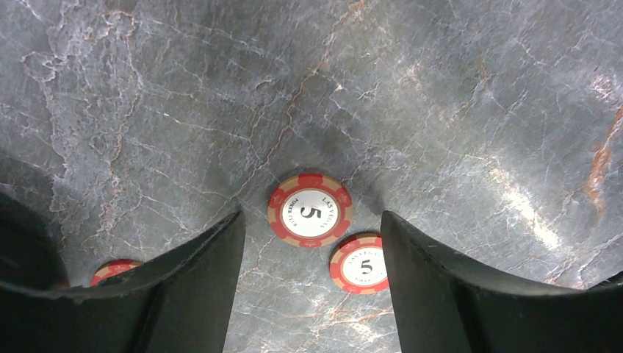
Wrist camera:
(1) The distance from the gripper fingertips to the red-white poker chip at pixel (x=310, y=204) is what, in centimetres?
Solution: 0.7
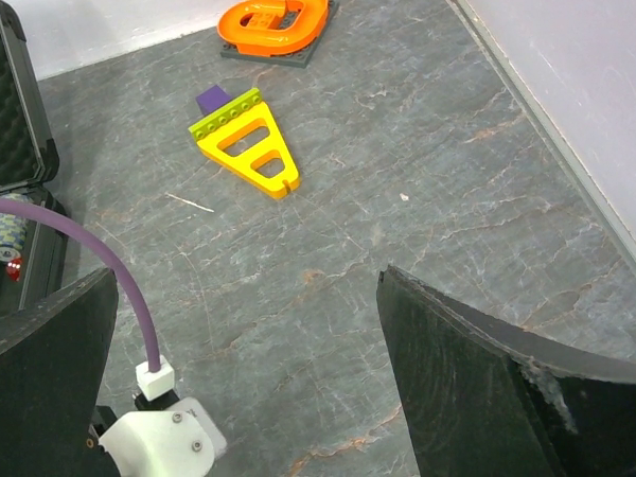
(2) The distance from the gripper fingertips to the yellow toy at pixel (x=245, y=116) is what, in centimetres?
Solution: 42.1
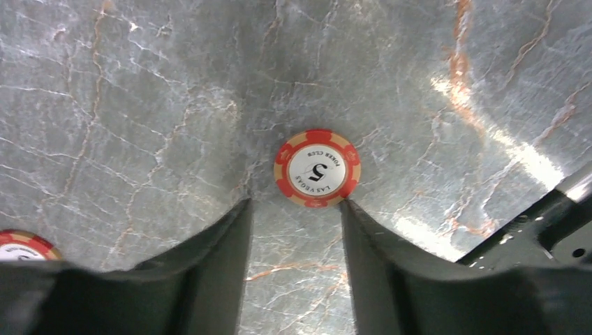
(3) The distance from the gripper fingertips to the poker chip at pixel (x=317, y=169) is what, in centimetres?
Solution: 2.3
